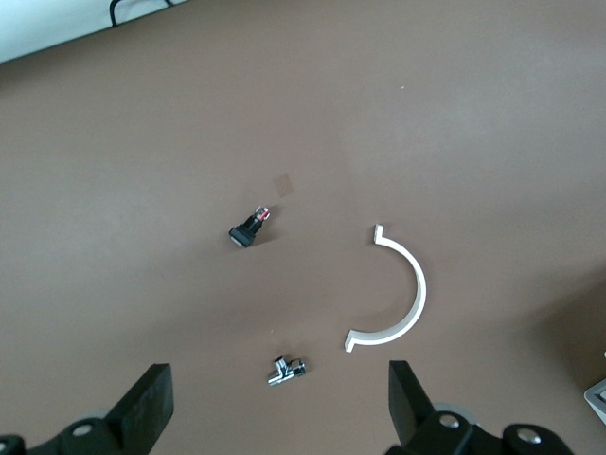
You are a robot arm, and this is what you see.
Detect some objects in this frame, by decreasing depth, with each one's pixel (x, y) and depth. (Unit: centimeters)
1. silver metal connector: [285, 371]; 55.7 cm
2. white curved plastic handle: [383, 336]; 54.1 cm

